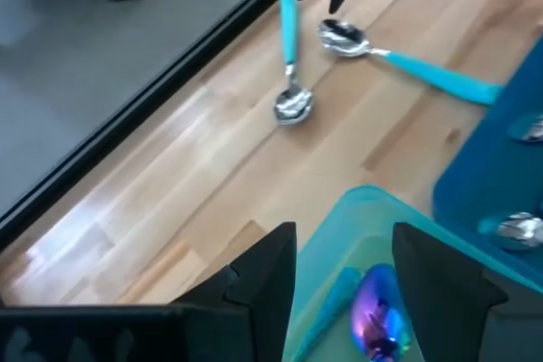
the iridescent purple spoon at 379,315 z distance from camera: 22 cm
L/R of the iridescent purple spoon at 379,315 w.r.t. gripper: Right
Image up/down needed from the gripper's centerline for the iridescent purple spoon at 379,315: Down
